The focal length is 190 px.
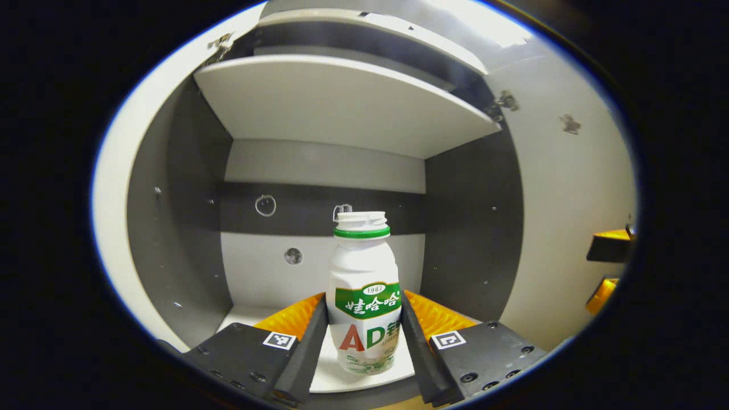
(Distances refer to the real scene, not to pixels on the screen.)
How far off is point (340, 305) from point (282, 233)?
0.925ft

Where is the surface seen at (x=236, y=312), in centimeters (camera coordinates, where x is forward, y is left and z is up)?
(26.9, 28.9, -27.0)

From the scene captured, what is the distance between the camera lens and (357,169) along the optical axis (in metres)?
0.411

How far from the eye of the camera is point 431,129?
0.301 metres

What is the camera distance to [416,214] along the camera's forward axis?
457 mm

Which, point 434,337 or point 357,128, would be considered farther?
point 357,128

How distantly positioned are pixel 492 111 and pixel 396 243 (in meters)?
0.406

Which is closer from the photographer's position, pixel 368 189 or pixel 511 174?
pixel 511 174

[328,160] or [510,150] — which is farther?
[328,160]

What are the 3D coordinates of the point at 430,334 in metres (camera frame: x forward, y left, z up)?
(0.075, -0.038, -0.082)

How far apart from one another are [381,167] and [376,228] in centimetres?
34.3

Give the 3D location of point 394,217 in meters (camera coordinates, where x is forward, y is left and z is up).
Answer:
(0.434, -0.075, -0.028)

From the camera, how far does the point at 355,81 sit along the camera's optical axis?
0.588ft

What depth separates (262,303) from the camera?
1.040 ft

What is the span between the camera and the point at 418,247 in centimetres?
46.0

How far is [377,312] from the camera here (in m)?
0.105

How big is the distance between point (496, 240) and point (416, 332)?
278 millimetres

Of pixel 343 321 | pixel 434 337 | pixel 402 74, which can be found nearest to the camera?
pixel 434 337

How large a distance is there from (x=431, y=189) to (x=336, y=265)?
1.325 feet

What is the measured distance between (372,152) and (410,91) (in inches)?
9.40

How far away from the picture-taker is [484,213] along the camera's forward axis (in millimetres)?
294

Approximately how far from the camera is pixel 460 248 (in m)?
0.350

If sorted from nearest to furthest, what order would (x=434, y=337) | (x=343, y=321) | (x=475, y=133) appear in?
(x=434, y=337) < (x=343, y=321) < (x=475, y=133)
